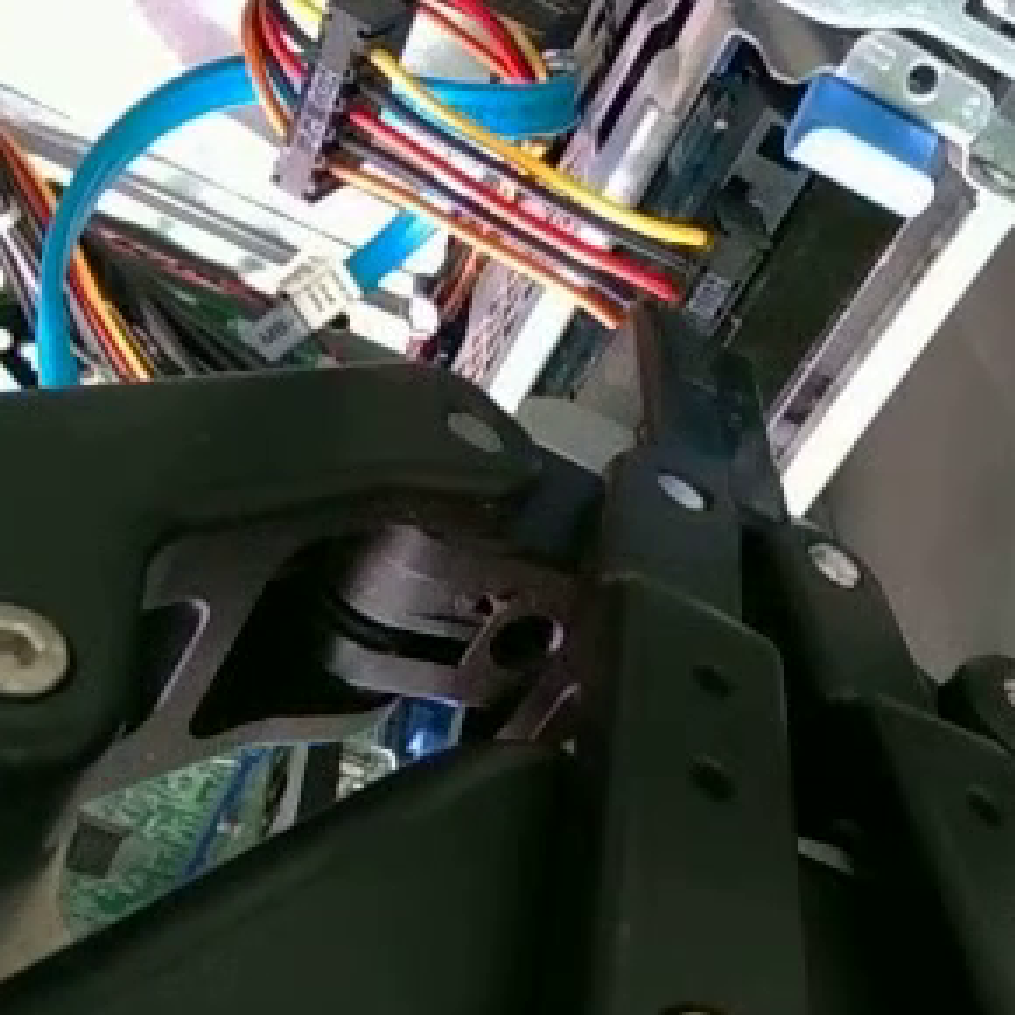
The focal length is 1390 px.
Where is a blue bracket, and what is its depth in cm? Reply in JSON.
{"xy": [855, 134], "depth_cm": 14.8}
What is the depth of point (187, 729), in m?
0.100
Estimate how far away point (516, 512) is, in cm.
11.7
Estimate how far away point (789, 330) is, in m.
0.171
